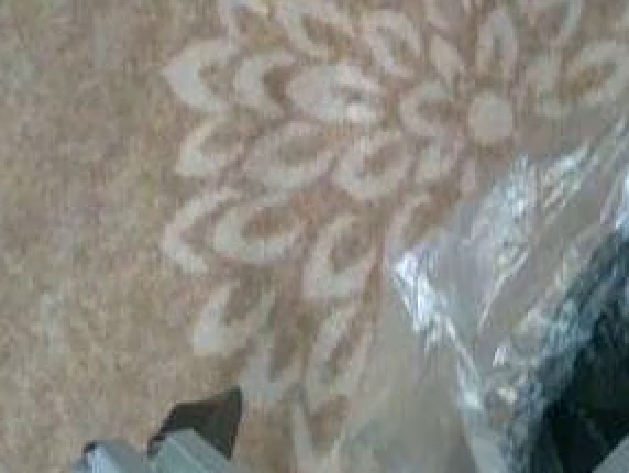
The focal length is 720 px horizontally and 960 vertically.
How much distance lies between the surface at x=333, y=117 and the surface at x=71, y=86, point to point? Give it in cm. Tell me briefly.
Straight line: 19.3 cm.
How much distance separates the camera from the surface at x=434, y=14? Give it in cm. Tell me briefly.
Roughly 52.0 cm.
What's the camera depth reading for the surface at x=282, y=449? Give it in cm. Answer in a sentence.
The depth is 45.3 cm.
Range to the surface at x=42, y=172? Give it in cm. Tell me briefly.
Looks like 51.5 cm.
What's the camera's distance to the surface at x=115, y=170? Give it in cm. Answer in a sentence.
Its depth is about 50.9 cm.
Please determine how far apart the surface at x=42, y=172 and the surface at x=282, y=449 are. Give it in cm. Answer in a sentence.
I'd say 22.5 cm.
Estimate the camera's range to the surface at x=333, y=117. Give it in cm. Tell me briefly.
Maybe 50.4 cm.
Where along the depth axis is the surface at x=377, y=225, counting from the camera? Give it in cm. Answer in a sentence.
It's 48.2 cm away.
